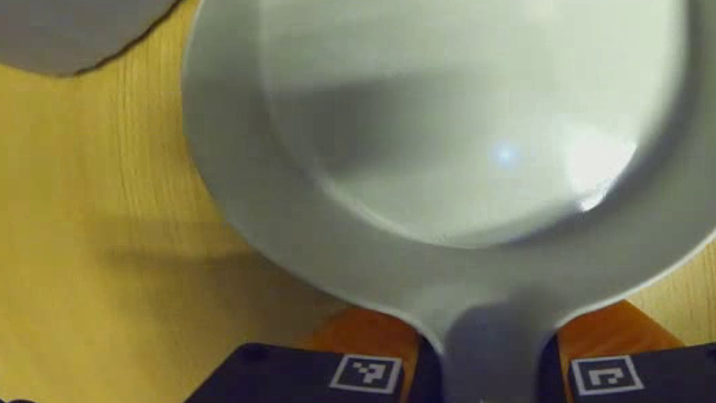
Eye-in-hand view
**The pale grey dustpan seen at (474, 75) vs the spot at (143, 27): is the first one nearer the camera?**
Yes

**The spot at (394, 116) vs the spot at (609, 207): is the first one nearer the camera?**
No

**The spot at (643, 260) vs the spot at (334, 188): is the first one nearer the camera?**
Yes

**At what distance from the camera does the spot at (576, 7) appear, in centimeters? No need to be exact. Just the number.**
12

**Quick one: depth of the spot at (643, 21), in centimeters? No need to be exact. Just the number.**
11

